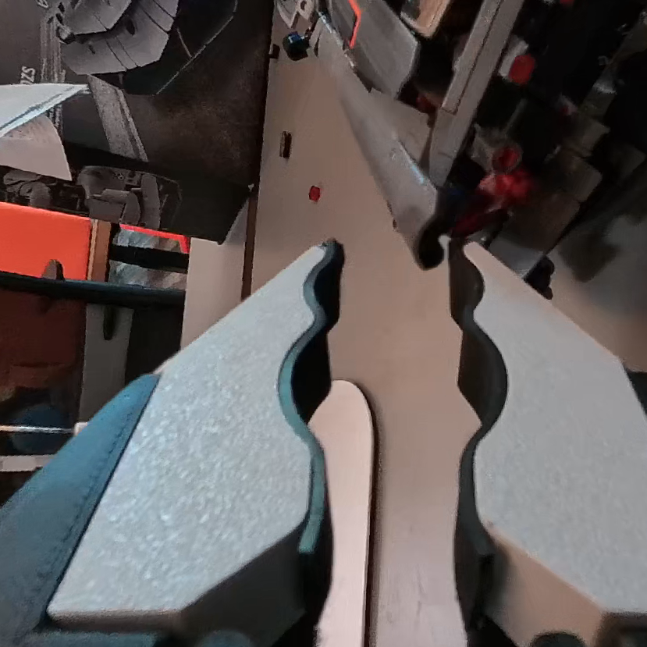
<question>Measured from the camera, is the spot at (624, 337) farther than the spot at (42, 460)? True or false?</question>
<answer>false</answer>
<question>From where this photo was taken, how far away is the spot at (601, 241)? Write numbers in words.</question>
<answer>one hundred seventy-one millimetres</answer>
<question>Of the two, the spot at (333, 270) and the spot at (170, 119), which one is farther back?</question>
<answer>the spot at (170, 119)</answer>
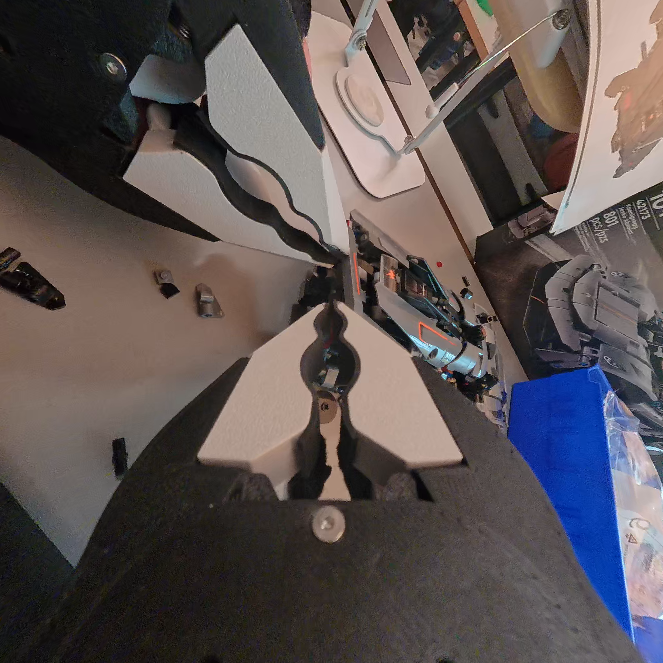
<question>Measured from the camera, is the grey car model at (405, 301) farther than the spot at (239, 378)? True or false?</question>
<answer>true</answer>
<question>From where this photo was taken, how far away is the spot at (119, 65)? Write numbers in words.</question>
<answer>seventy-five millimetres</answer>
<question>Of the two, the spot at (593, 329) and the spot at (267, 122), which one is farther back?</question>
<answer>the spot at (593, 329)</answer>
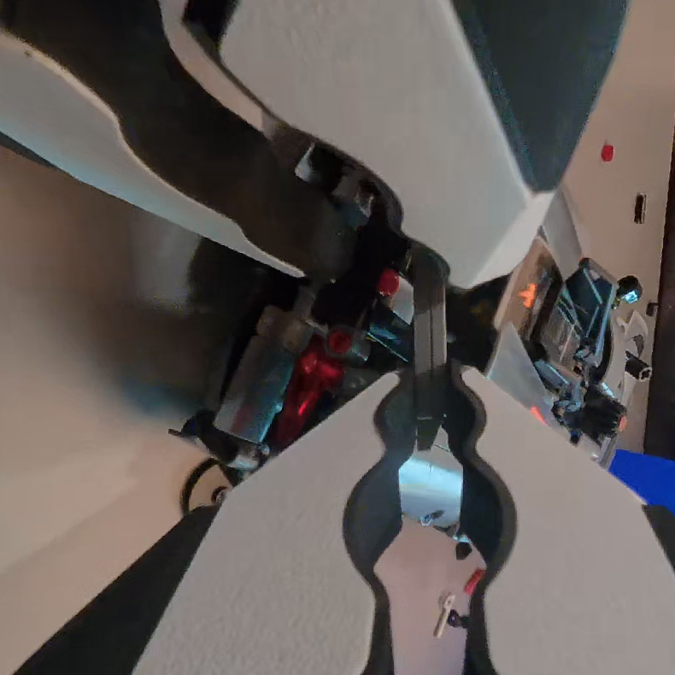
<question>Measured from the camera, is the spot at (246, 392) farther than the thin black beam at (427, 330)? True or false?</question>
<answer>true</answer>
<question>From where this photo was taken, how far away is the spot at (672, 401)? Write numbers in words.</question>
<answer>four hundred ninety-nine millimetres</answer>
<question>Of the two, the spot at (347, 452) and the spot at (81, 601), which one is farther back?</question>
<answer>the spot at (81, 601)</answer>
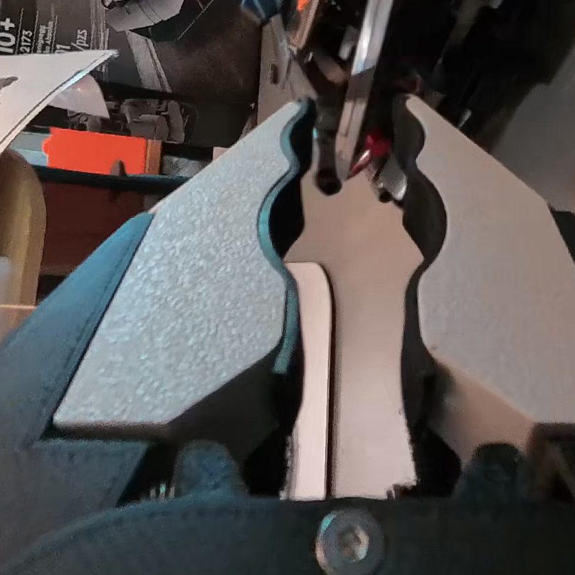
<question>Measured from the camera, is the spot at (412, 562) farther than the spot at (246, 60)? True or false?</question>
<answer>false</answer>
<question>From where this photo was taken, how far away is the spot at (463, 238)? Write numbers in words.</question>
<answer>eighty-six millimetres</answer>
